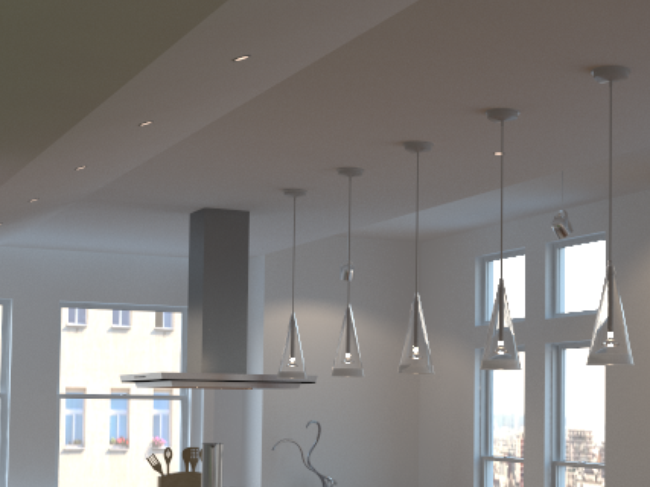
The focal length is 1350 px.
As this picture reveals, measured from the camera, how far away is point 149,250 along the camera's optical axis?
10.0m

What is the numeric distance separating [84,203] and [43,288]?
2.49 meters

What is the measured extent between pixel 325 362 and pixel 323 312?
0.38m

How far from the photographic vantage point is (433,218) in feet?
30.7

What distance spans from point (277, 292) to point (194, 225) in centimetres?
230

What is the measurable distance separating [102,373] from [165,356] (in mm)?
500

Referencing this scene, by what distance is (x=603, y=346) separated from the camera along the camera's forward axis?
4.35m

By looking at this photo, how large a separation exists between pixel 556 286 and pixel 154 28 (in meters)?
6.07

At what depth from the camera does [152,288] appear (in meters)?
10.4

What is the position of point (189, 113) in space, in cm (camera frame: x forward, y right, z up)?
(497, -48, 47)

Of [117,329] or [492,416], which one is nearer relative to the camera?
[492,416]

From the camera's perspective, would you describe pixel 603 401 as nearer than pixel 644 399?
No

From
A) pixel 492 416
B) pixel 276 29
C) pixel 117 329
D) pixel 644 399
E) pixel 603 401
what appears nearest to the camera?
pixel 276 29

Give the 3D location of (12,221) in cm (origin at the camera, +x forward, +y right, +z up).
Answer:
(779, -175, 12)

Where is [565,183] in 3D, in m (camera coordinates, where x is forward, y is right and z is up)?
(7.81, 1.40, 0.35)

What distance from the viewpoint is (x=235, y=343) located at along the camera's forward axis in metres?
7.82

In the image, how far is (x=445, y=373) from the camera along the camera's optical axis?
33.5ft

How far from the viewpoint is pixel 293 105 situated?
5180mm

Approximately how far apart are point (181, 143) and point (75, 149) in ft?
3.13

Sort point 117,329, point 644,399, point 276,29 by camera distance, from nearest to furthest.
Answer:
point 276,29
point 644,399
point 117,329

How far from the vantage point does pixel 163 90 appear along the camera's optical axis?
4.15m

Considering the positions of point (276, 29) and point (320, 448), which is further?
point (320, 448)

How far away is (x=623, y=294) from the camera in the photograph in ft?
26.6
